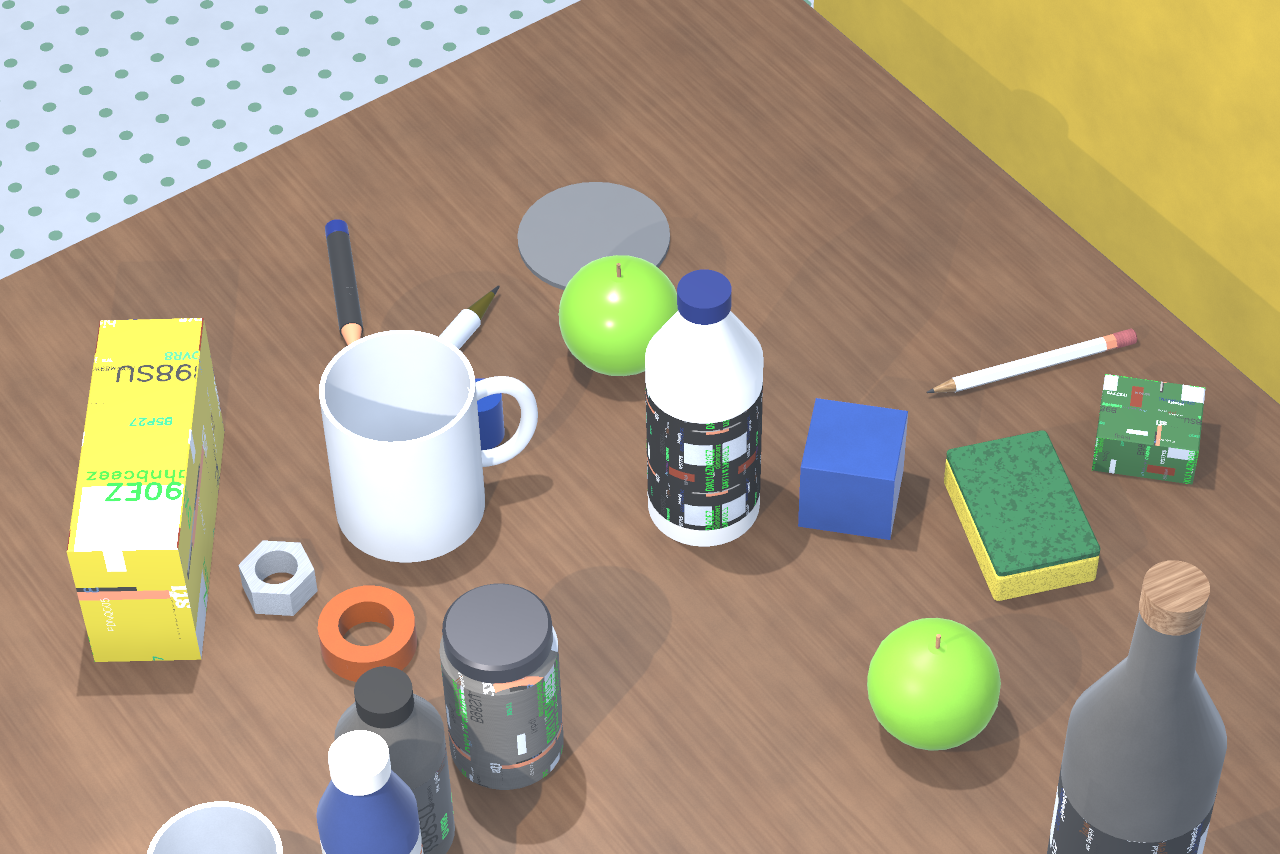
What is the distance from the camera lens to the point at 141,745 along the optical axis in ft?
5.40

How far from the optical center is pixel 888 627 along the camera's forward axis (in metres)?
1.69

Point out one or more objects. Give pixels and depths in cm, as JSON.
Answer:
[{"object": "cube", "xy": [852, 468], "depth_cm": 170.0}]

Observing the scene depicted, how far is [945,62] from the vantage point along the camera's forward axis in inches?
83.73

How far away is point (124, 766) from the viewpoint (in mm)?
1636

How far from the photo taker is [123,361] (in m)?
1.70

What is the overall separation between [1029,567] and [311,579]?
1.358ft

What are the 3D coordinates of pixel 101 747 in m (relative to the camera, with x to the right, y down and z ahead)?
(-0.301, 0.179, 1.645)

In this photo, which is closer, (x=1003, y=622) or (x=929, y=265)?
(x=1003, y=622)

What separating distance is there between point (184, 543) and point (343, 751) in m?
0.24

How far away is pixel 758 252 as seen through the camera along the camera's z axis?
1894 millimetres

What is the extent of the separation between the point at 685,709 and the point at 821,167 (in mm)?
449

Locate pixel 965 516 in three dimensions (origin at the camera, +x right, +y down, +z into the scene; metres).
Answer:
(0.191, 0.053, 1.728)

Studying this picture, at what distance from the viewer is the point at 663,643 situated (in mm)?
1687

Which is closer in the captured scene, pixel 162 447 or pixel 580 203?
pixel 162 447

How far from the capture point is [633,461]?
5.835ft

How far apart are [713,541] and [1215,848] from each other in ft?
1.12
